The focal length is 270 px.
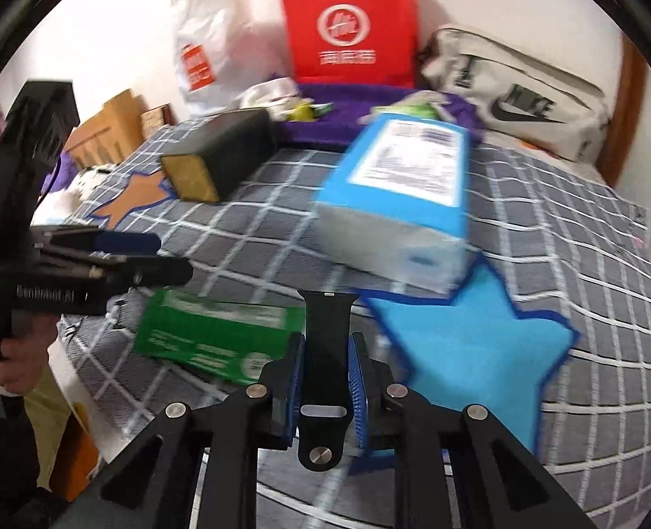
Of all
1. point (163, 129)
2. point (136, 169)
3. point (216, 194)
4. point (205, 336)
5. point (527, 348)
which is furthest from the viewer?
point (163, 129)

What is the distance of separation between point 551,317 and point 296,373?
0.545 feet

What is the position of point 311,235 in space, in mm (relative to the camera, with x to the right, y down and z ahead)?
(-11, -22, 206)

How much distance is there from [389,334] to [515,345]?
0.272ft

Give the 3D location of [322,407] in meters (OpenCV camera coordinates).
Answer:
(-0.001, 0.059, 0.098)

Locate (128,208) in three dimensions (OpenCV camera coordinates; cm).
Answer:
(-26.6, -7.8, 28.1)

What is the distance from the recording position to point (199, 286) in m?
0.184

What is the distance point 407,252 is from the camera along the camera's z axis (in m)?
0.148

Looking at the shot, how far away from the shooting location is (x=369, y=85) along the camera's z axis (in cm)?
38.2

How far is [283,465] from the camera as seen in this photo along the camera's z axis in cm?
10.7

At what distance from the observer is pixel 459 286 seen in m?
0.163

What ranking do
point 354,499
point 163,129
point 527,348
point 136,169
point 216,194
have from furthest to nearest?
point 163,129 → point 136,169 → point 216,194 → point 527,348 → point 354,499

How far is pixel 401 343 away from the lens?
5.63 inches

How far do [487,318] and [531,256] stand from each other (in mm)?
77

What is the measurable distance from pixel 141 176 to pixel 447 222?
435 mm

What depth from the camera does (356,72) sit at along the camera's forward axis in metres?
0.377

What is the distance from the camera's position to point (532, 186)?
0.218 m

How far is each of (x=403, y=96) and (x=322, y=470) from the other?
485mm

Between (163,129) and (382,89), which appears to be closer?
(382,89)

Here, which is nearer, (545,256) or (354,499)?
(354,499)

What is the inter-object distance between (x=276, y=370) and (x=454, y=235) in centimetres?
10.6

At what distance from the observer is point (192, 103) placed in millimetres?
468
